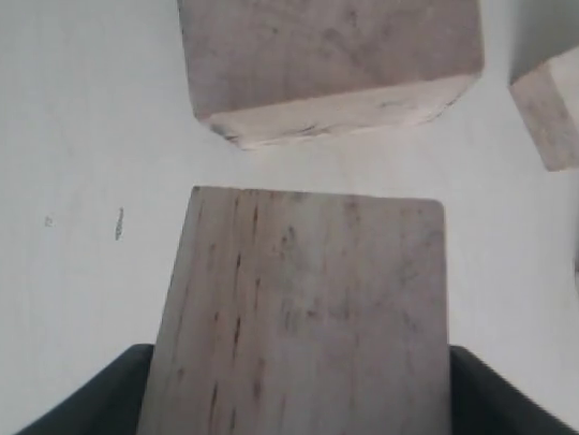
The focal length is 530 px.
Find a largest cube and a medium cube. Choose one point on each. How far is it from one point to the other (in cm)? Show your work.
Largest cube: at (327, 66), depth ≈ 14.1 cm
Medium cube: at (300, 333), depth ≈ 9.7 cm
Gap across the image ≈ 6.3 cm
Depth gap = 14.1 - 9.7 = 4.4 cm
Straight-line distance = sqrt(gap across the image^2 + depth gap^2) = sqrt(6.3^2 + 4.4^2) = 7.7 cm
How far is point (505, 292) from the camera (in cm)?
21.6
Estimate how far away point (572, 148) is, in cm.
18.3
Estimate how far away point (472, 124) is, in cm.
21.3
